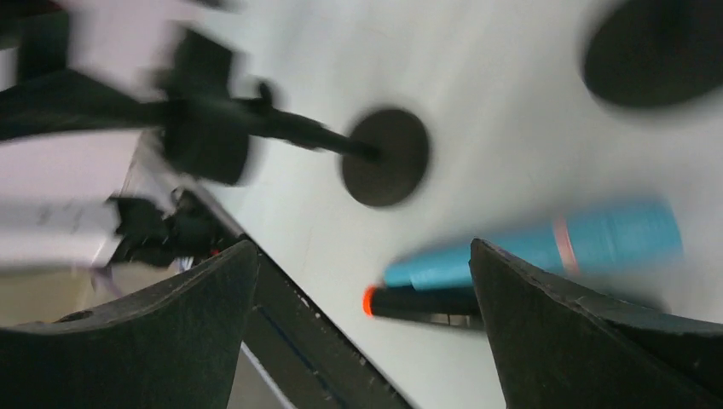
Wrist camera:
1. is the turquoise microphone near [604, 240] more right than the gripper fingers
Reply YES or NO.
YES.
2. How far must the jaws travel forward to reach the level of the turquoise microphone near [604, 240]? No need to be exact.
I'd say 2 inches.
